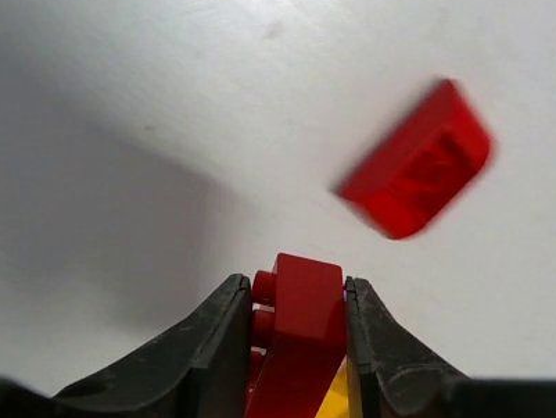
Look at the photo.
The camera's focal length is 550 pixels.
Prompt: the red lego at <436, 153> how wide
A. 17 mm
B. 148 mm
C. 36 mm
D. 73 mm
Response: C. 36 mm

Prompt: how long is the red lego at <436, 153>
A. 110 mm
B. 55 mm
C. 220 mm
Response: B. 55 mm

